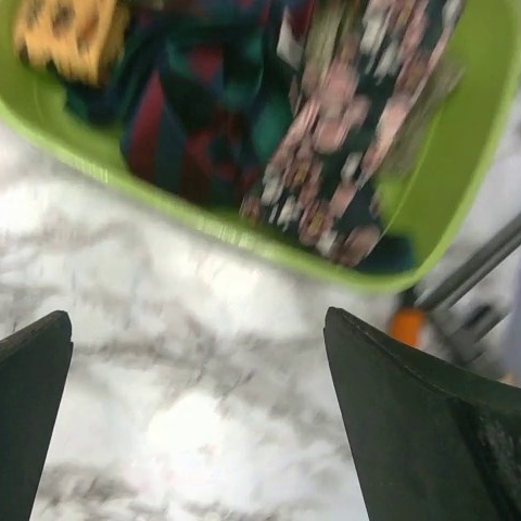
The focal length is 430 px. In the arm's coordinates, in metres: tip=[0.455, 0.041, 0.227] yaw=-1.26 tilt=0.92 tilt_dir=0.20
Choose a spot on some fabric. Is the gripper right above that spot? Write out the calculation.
Fabric: at (71, 37)
Where the gripper would land: (174, 296)
Offset right in the image ≈ -0.070 m
Offset up in the image ≈ 0.176 m
Image right, in the arm's axes = (cos(yaw), sin(yaw)) = (cos(-1.26), sin(-1.26)) = (0.306, -0.952)
Image up, in the arm's axes = (-sin(yaw), cos(yaw)) = (0.952, 0.306)
Move = offset right × image right + offset up × image up = -0.070 × (0.306, -0.952) + 0.176 × (0.952, 0.306) = (0.146, 0.120) m
Goal = tip + move = (0.455, 0.041) + (0.146, 0.120) = (0.601, 0.161) m
Length of the move = √(0.146² + 0.120²) = 0.189 m
Lined up (within 0.02 m)? 0.189 ≥ 0.02, so no
